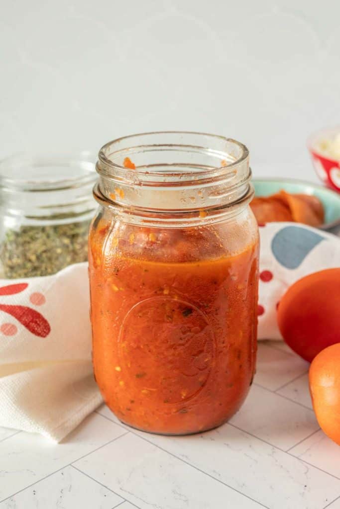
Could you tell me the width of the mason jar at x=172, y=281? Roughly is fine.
7cm

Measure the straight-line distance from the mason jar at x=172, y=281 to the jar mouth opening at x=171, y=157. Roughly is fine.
8cm

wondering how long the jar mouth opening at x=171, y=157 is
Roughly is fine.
7cm

